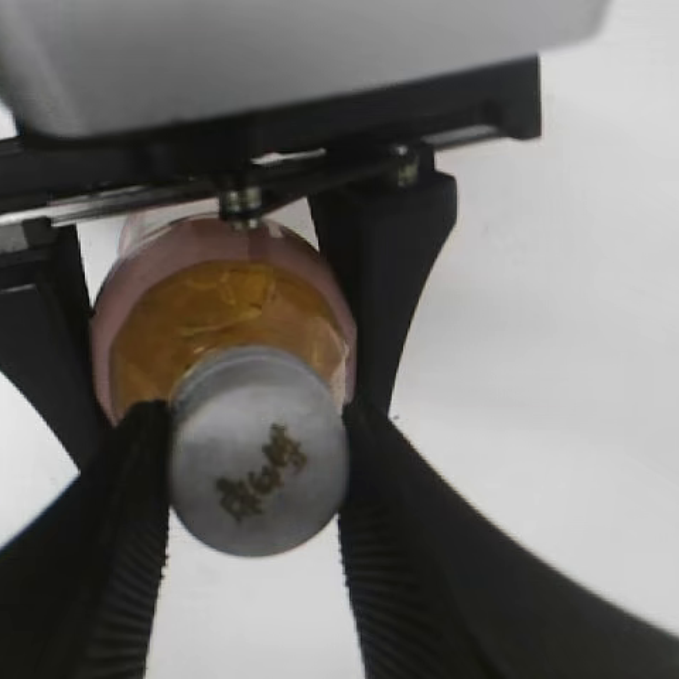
Query: Where along the depth axis is the small round grey ribbed cap @ column 258, row 456, counting from the camera in centimetres?
Result: 10.3 cm, roughly.
Query: To aim at the small round grey ribbed cap @ column 258, row 456, must I shift up or down in what my camera sees?
Result: Move up in the image.
